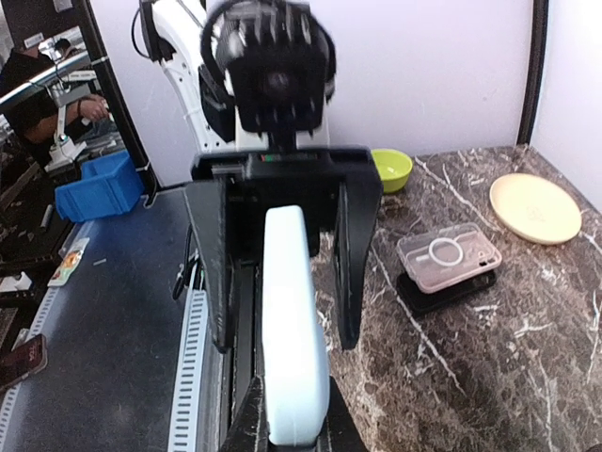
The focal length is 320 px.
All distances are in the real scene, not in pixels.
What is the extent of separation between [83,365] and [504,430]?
23.80 inches

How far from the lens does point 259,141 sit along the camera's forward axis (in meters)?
0.19

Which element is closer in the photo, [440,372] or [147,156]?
[440,372]

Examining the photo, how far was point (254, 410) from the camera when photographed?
0.08 metres

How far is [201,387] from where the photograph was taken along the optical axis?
0.38 metres

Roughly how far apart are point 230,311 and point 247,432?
70 mm

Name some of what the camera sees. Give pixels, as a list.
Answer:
- clear case (450, 252)

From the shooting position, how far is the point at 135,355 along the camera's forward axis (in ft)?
1.40

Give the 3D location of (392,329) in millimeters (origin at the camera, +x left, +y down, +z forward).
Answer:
(-135, 137, 405)

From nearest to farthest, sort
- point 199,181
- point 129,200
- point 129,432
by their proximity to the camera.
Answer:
1. point 199,181
2. point 129,432
3. point 129,200

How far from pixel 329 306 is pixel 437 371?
177 millimetres

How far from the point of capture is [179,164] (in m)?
0.74

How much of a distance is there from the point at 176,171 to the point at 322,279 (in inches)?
18.69

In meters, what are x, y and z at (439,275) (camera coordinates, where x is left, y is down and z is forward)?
(-0.210, 0.069, 0.424)

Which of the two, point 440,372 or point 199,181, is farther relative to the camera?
point 440,372

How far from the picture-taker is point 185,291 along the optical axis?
509 mm

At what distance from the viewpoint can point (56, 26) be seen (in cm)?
53.1

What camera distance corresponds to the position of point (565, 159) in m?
0.58
